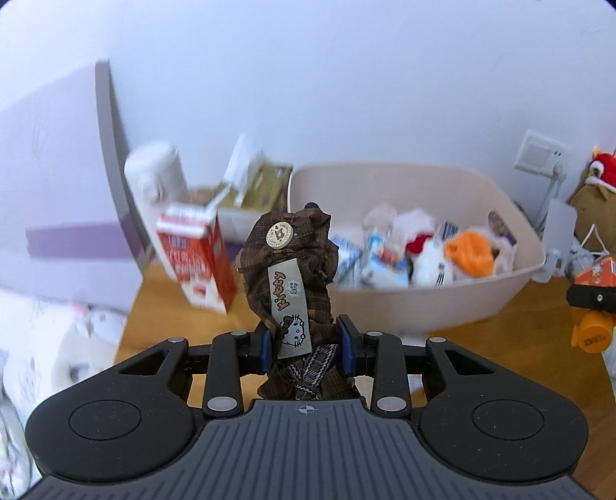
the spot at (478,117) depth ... 42.0 cm
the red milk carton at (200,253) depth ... 26.8 cm
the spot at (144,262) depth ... 54.4 cm
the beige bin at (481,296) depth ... 26.1 cm
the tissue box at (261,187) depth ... 41.7 cm
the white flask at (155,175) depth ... 25.6 cm
